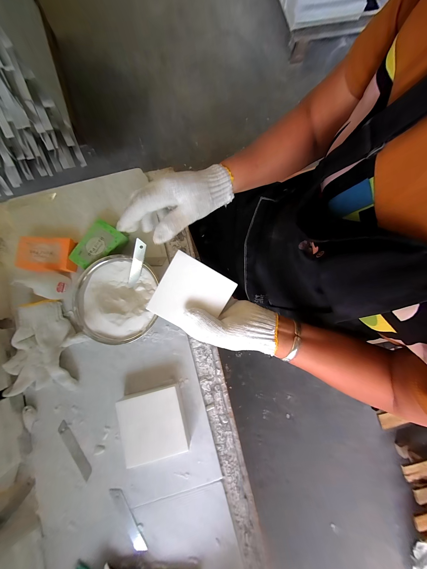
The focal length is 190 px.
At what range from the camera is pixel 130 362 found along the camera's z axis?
351mm

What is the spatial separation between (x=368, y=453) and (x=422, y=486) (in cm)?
22.5

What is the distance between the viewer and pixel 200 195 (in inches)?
9.89

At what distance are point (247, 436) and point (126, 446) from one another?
1008 mm

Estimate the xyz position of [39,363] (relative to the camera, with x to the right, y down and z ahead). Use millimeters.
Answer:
(-303, 138, 333)

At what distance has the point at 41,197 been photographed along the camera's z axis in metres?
0.394

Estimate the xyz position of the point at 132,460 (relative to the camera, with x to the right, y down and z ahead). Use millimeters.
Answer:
(-127, 277, 299)

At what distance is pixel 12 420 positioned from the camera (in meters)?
0.316

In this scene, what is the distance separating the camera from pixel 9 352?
1.108 ft

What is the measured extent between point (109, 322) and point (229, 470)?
33.2cm

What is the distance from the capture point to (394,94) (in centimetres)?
16.0

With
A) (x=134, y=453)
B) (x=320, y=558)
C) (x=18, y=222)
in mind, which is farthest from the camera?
(x=320, y=558)

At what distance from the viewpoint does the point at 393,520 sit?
3.340 ft

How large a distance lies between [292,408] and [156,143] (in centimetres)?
214.2

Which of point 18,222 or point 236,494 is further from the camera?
point 18,222

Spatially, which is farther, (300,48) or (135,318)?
(300,48)

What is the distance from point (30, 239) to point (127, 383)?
317 mm

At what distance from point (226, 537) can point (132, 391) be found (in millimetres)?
280

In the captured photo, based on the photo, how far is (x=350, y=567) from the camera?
38.36 inches

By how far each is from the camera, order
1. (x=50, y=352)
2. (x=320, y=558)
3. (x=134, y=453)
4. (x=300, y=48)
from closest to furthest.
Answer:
1. (x=134, y=453)
2. (x=50, y=352)
3. (x=320, y=558)
4. (x=300, y=48)

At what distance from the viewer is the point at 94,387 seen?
1.126 ft

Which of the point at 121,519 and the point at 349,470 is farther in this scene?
the point at 349,470

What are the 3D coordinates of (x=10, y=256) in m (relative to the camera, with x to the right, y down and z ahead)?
(-0.413, -0.058, 0.388)
